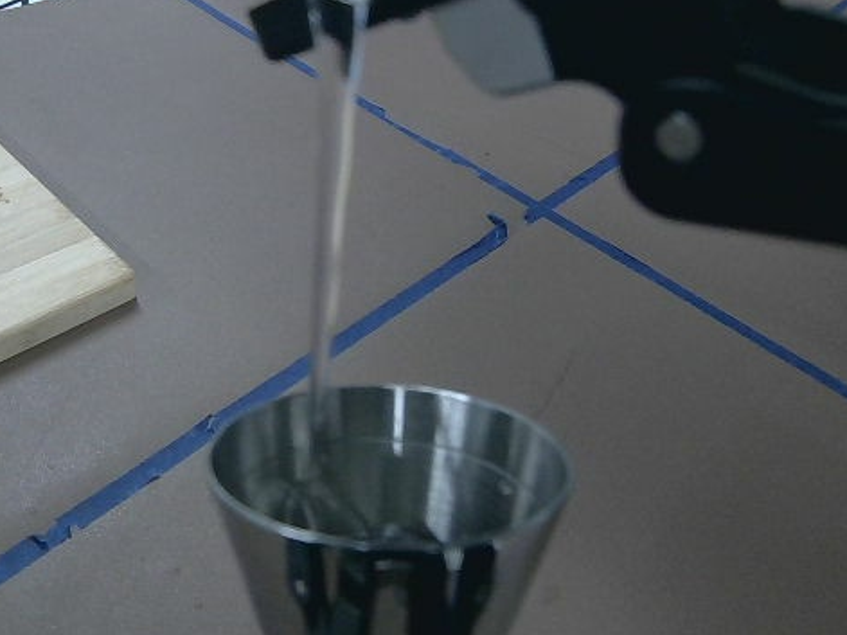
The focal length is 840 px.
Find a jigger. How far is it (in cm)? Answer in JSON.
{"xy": [389, 518], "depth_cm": 18.3}
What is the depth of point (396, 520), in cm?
18.3
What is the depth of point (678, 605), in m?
0.325
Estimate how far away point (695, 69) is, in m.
0.094
